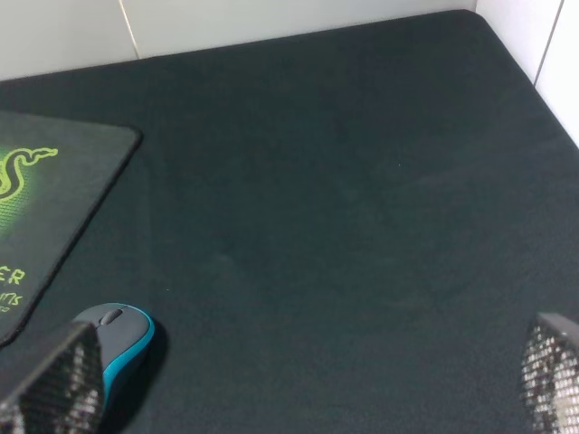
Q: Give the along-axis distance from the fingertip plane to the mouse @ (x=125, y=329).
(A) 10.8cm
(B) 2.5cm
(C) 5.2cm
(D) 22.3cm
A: D
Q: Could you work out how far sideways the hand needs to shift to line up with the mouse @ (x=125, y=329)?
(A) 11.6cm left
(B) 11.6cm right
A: A
